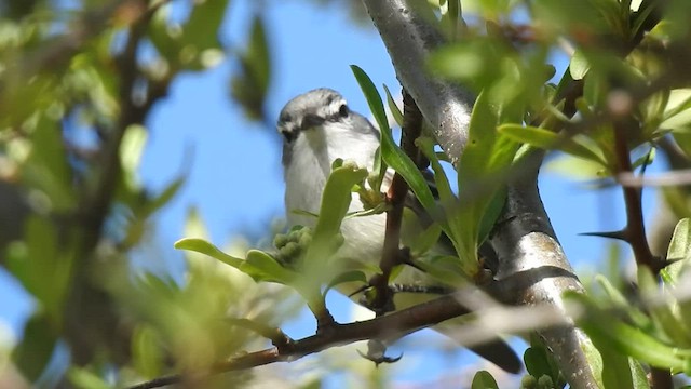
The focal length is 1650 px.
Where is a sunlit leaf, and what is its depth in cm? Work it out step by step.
Location: (392, 148)
Endpoints: (352, 65), (431, 214)
Size in pixels = √((431 − 352)² + (214 − 65)²) = 169 px
Real size ≈ 4.5 cm
Depth = focal length × real size ÷ size in pixels = 1650 × 4.5 ÷ 169 = 43.9 cm
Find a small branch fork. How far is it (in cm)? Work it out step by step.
Location: (393, 227)
Endpoints: (374, 361), (412, 99)
Size in pixels = √((412 − 374)² + (361 − 99)²) = 265 px
Real size ≈ 7.8 cm
Depth = focal length × real size ÷ size in pixels = 1650 × 7.8 ÷ 265 = 48.6 cm
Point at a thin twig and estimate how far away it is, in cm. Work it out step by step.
Location: (633, 205)
Endpoints: (615, 122), (653, 273)
Size in pixels = √((653 − 615)² + (273 − 122)²) = 156 px
Real size ≈ 3.6 cm
Depth = focal length × real size ÷ size in pixels = 1650 × 3.6 ÷ 156 = 38.1 cm
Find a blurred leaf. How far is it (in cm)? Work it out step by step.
Location: (477, 177)
Endpoints: (469, 275), (486, 95)
Size in pixels = √((486 − 469)² + (275 − 95)²) = 181 px
Real size ≈ 4.5 cm
Depth = focal length × real size ÷ size in pixels = 1650 × 4.5 ÷ 181 = 41.0 cm
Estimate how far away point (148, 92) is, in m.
0.684
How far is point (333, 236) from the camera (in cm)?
43.4
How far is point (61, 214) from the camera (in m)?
0.629
